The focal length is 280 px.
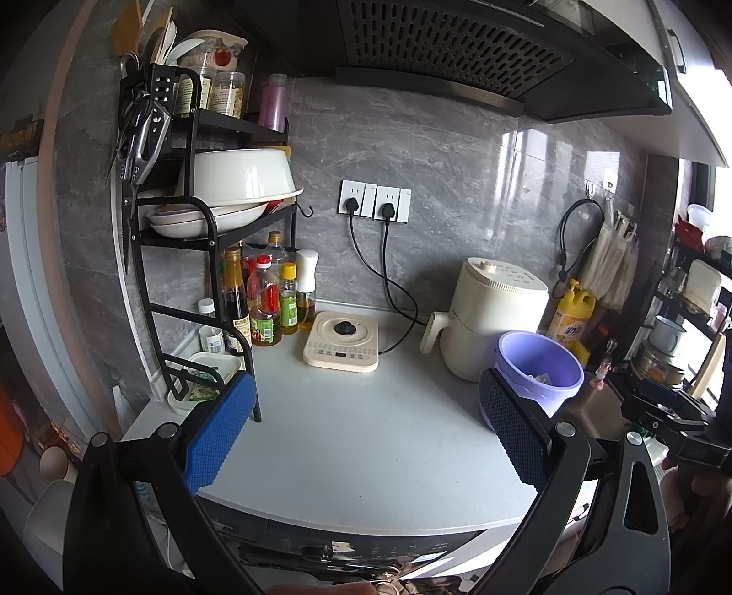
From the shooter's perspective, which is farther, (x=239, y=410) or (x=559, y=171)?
(x=559, y=171)

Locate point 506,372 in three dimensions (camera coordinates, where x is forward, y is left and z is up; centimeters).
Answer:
(42.8, -24.2, -13.5)

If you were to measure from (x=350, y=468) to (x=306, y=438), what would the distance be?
0.313 ft

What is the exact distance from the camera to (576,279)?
72.3cm

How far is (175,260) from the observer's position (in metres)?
0.47

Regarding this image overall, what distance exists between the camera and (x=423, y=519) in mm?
313

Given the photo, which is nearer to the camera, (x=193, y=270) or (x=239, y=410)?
(x=239, y=410)

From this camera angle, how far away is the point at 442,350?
0.69m

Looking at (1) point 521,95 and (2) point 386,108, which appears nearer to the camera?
(1) point 521,95

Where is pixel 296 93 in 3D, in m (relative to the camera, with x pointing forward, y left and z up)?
(0.569, 0.175, 0.507)

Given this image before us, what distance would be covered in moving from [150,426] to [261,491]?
247 millimetres

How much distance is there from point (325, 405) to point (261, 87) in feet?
2.55

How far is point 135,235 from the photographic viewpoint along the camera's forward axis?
0.32 metres

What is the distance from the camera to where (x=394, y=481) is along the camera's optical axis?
0.38 m

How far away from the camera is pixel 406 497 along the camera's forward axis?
0.35 meters

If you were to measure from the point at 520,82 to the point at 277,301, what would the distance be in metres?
0.72

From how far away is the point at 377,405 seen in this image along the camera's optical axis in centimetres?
53.3

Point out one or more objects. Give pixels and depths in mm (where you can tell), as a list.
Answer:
- black rack [177,243]: 333 mm
- cords [385,279]
- flat cream hob [341,341]: 674 mm
